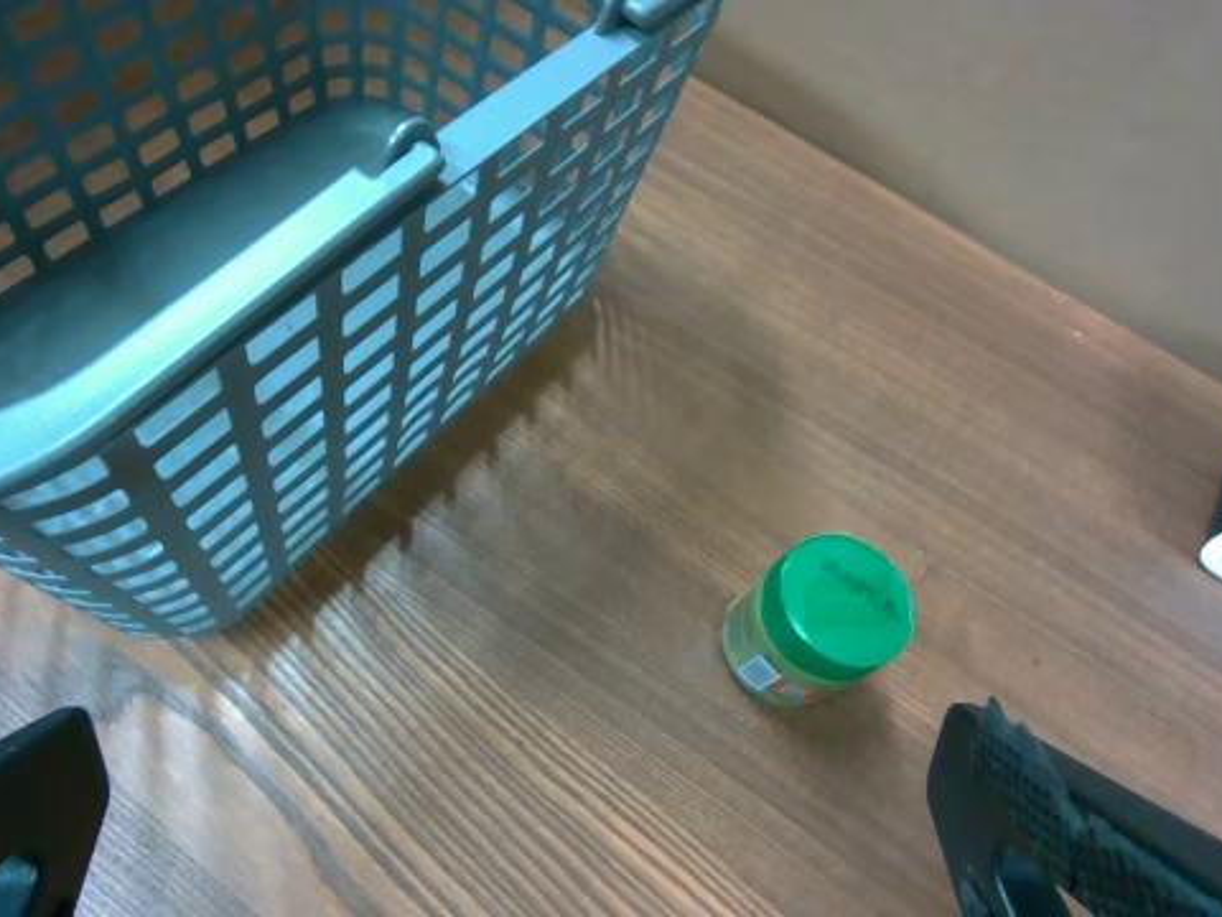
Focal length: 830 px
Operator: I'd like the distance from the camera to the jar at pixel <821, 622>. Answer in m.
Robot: 0.375
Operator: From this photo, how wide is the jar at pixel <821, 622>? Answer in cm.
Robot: 5.9
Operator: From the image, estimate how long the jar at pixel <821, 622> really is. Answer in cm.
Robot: 9.8
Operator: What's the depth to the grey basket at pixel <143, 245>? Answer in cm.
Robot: 51.0
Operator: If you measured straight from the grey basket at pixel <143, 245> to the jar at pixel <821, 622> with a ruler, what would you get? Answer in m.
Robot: 0.445
